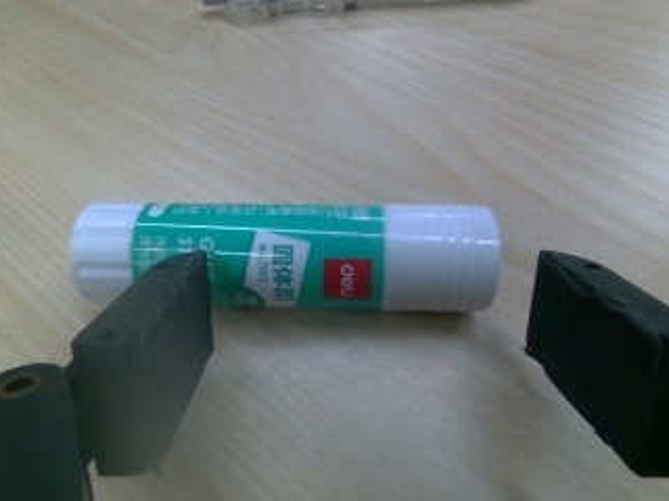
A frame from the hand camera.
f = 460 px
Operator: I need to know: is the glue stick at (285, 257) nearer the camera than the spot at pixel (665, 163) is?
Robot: Yep
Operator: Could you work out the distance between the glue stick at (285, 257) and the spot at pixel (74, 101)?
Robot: 11.5 cm
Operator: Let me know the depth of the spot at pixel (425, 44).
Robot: 18.0 cm
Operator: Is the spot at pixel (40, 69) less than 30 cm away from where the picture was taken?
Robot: Yep
